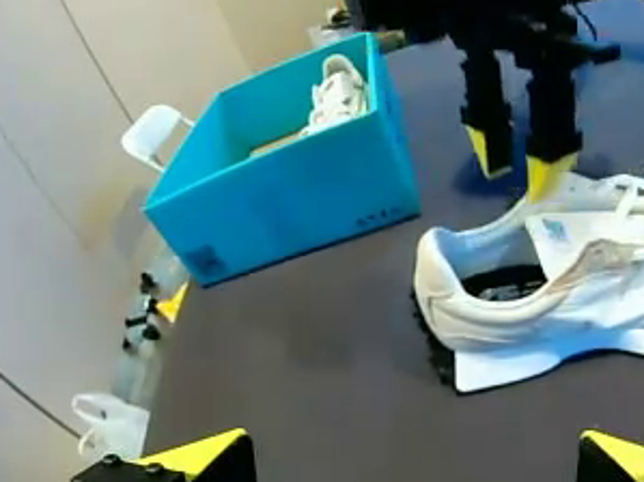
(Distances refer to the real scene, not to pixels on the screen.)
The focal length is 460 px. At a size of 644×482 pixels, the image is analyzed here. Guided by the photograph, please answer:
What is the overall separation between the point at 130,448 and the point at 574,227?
154.7 centimetres

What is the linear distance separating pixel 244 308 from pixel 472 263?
0.29 metres

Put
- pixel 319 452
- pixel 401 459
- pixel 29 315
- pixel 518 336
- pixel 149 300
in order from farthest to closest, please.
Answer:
pixel 149 300 → pixel 29 315 → pixel 319 452 → pixel 401 459 → pixel 518 336

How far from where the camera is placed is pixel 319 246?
0.54 metres

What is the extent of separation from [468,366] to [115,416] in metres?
1.44

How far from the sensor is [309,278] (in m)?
0.52

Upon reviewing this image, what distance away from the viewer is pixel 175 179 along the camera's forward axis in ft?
1.96

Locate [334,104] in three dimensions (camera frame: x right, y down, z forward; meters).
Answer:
(0.013, -0.184, 0.596)

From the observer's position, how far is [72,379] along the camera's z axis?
59.72 inches

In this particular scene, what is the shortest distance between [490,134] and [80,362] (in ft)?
5.93

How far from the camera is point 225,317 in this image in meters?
0.53

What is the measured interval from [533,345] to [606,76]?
0.53 metres

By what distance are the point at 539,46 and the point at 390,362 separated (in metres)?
0.28

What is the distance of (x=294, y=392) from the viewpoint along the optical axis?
40.3cm

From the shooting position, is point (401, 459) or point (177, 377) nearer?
point (401, 459)

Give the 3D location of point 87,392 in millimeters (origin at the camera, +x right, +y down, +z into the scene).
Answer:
(-959, 566, 1567)

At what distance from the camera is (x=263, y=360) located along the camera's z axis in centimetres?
45.2

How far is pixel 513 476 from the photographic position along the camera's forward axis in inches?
10.15

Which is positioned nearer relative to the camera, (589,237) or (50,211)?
(589,237)

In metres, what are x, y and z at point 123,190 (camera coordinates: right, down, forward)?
(-1.074, -0.275, 2.280)

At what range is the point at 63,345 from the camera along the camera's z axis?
1.55 metres

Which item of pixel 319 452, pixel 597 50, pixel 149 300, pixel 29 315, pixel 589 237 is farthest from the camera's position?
pixel 149 300

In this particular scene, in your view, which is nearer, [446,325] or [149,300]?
[446,325]
